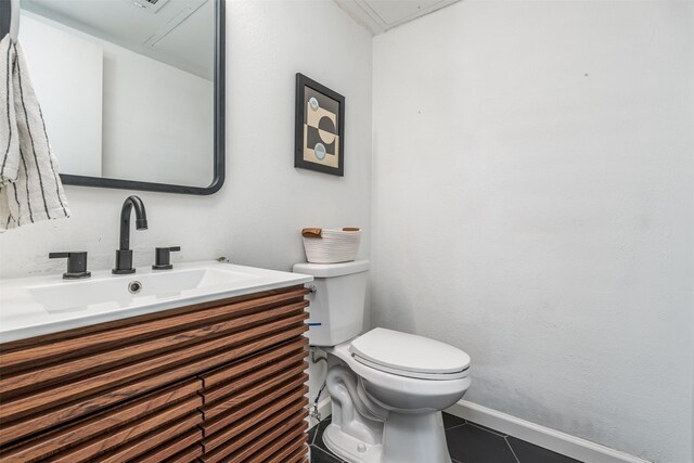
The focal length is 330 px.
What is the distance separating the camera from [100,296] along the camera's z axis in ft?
2.65

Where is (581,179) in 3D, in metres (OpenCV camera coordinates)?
(0.99, -0.22, 1.38)

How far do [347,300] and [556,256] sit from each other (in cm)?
94

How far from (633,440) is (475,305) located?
74cm

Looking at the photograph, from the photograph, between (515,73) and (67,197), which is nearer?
(67,197)

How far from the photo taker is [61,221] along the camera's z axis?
0.86 meters

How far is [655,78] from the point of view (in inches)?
49.0

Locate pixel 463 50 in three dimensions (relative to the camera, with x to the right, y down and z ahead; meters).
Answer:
(0.60, -0.92, 1.67)

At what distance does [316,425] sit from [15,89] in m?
1.60

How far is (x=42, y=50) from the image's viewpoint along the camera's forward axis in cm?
85

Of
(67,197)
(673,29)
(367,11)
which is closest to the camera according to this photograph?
(67,197)

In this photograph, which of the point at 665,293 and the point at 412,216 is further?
the point at 412,216

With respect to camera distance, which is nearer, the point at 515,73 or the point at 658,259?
the point at 658,259

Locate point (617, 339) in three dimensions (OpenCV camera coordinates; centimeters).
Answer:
(108, 43, 130)

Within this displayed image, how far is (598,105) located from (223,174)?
1.52 meters

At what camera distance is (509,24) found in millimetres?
1543

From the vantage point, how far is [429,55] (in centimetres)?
177

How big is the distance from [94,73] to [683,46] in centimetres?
200

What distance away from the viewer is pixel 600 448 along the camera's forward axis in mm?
1323

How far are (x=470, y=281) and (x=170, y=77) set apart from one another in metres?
1.54

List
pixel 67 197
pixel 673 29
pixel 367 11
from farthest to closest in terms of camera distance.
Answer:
pixel 367 11 → pixel 673 29 → pixel 67 197

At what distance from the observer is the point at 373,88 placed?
78.2 inches

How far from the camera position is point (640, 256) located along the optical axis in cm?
127
